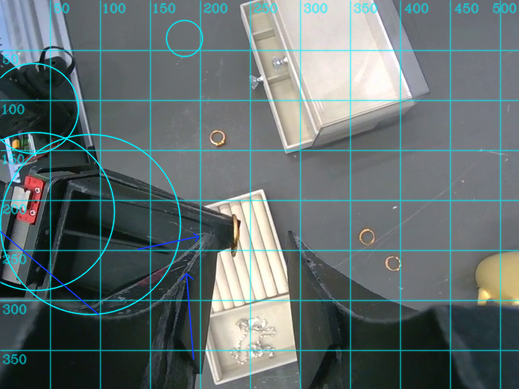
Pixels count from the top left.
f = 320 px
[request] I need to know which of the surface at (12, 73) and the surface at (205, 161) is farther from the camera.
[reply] surface at (205, 161)
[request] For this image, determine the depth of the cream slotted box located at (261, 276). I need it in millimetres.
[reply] 436
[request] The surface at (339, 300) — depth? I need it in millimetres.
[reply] 76
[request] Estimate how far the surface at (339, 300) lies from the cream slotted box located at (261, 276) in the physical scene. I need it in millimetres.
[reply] 371
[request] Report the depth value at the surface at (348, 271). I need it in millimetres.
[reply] 447
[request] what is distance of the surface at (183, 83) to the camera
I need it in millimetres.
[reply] 483
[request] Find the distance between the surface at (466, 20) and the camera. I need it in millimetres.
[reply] 483
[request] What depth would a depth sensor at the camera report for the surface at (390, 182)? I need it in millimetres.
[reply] 459
